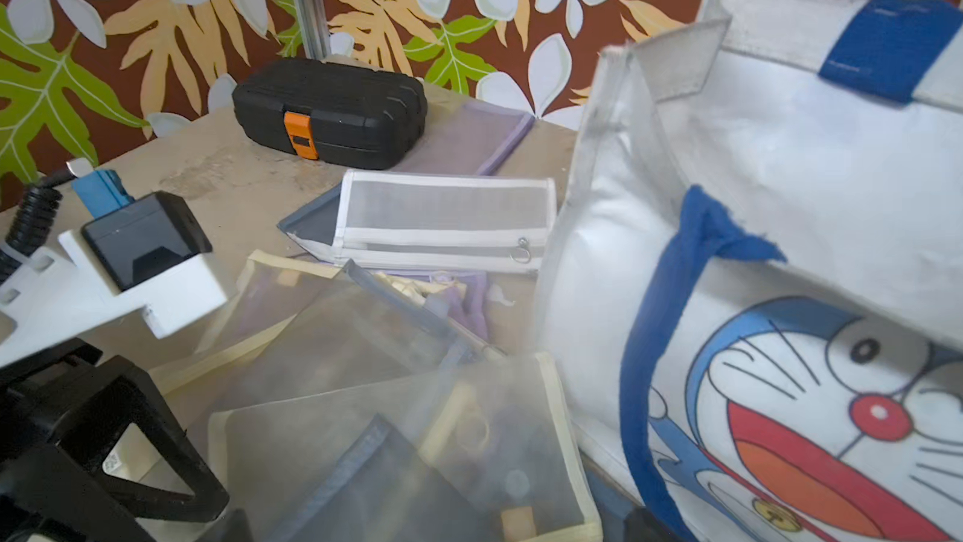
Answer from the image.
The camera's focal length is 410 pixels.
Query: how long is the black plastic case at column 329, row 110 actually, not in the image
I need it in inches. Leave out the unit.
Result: 10.0
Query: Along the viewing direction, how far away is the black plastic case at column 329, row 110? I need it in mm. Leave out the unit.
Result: 495
